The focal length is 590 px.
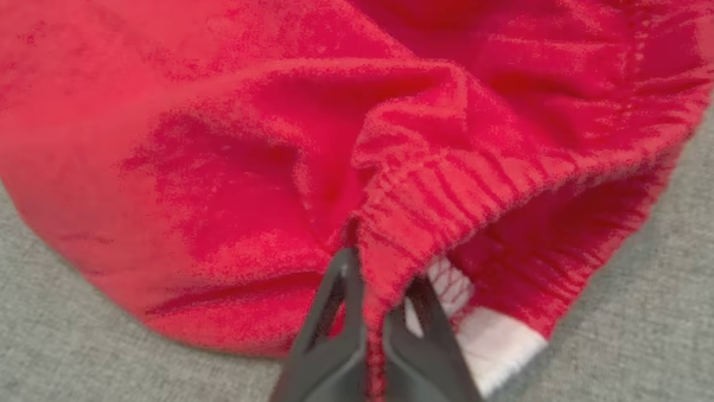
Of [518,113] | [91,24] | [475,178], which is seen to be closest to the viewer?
[475,178]

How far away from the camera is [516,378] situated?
10.7 cm

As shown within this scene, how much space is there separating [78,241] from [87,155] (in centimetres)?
1.9

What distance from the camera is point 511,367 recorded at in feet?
0.333

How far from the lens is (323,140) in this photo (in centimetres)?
12.0

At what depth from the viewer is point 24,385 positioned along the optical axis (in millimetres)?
124

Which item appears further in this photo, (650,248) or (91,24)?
(91,24)

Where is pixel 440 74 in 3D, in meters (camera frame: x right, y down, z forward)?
(0.017, -0.025, 0.117)

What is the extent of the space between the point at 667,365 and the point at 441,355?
5.3 centimetres

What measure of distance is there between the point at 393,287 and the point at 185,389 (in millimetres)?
55

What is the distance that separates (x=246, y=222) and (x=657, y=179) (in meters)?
0.080

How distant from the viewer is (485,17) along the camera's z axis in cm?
12.5

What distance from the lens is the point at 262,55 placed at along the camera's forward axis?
13.2 cm

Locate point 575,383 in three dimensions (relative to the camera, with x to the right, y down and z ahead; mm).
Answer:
(40, 33, 105)

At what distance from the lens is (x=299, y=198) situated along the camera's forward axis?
0.121 meters

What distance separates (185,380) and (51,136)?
0.198 ft

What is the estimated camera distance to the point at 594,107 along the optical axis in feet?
0.370

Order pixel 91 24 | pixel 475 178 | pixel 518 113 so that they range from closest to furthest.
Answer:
1. pixel 475 178
2. pixel 518 113
3. pixel 91 24

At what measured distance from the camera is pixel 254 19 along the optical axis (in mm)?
136

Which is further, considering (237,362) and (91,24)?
(91,24)

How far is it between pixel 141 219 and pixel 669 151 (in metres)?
0.103

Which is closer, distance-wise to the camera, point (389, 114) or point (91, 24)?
point (389, 114)

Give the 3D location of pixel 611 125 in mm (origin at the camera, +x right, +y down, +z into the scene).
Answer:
(49, -14, 112)
